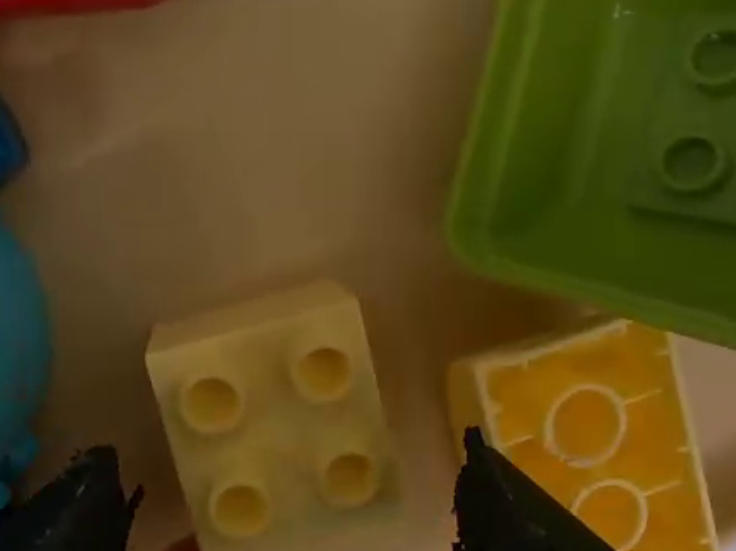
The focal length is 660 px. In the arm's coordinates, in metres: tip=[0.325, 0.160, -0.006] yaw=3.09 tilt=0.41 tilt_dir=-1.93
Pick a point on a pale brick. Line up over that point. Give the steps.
Pale brick: at (282, 444)
Spot straight below the gripper: (282, 470)
Gap right in the image: about 0.000 m
Gap up in the image: about 0.004 m
Image right, in the arm's axes = (cos(yaw), sin(yaw)) = (cos(3.09), sin(3.09)) = (-0.999, 0.052)
Image up, in the arm's axes = (-sin(yaw), cos(yaw)) = (-0.052, -0.999)
Move = gap right * image right + gap up * image up = 0.000 * (-0.999, 0.052) + 0.004 * (-0.052, -0.999) = (0.000, -0.004) m
Target = tip + move = (0.325, 0.160) + (0.000, -0.004) = (0.325, 0.156) m
Distance to move = sqrt(0.000^2 + (-0.004)^2) = 0.004 m
Lined up already (within 0.02 m)? 0.004 < 0.02, so yes
